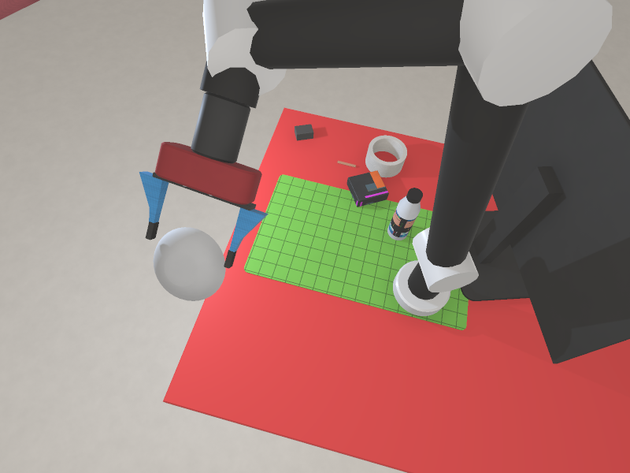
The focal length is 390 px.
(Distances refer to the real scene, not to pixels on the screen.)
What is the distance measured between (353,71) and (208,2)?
2.230 metres

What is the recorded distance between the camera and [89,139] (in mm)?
2116

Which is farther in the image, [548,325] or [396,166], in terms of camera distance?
[396,166]

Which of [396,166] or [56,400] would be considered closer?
[396,166]

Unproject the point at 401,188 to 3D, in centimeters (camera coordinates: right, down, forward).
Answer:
(21.4, -11.8, 97.9)

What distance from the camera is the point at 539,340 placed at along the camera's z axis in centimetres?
81.0

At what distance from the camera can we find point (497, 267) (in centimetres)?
87.3

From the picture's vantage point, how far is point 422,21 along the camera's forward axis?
0.995 ft

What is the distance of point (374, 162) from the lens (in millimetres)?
963

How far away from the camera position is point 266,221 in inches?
35.83

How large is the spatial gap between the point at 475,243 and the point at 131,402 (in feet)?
4.522

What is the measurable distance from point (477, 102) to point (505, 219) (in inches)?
19.49

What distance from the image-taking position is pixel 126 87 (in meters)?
2.322

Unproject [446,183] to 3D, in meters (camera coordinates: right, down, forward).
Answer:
(0.155, -0.063, 0.466)

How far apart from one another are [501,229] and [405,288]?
0.221 metres

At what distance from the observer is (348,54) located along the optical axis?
1.177ft

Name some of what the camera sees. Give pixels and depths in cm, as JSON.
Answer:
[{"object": "monitor", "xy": [564, 219], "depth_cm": 64.5}, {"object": "bowl", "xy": [189, 264], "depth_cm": 50.5}, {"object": "block", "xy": [304, 132], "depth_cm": 101.9}]

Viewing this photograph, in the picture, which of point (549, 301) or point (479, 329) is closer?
point (549, 301)
